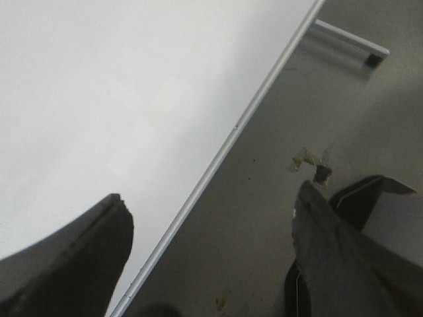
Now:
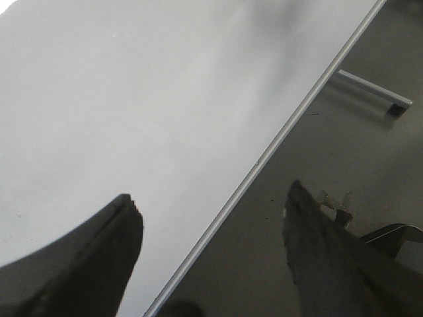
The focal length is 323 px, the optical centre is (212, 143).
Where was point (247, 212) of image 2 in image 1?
[229, 174]
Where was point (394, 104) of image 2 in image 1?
[372, 54]
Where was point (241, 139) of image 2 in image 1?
[217, 103]
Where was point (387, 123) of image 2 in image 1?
[365, 74]
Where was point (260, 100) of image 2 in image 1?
[234, 59]
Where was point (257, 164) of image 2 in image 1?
[235, 127]
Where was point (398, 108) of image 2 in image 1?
[375, 58]
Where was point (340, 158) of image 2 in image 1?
[319, 113]
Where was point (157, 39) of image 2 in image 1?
out of view
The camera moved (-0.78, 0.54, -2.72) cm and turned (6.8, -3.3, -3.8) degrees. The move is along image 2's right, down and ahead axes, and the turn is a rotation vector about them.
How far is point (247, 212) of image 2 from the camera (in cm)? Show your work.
In image 1: (229, 174)
Lens distortion: small
With the camera's turn undone = (229, 174) rotated by (-6.8, 3.3, 3.8) degrees = (245, 215)
Parallax in y = 215 − 212 = 3 px, too small to triangulate
Depth by eye ≈ 117.7 cm
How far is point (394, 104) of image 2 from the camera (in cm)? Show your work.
In image 1: (372, 54)
Lens distortion: small
With the camera's turn undone = (372, 54) rotated by (-6.8, 3.3, 3.8) degrees = (396, 103)
Parallax in x = 396 − 394 = 2 px, too small to triangulate
Depth by eye ≈ 123.3 cm
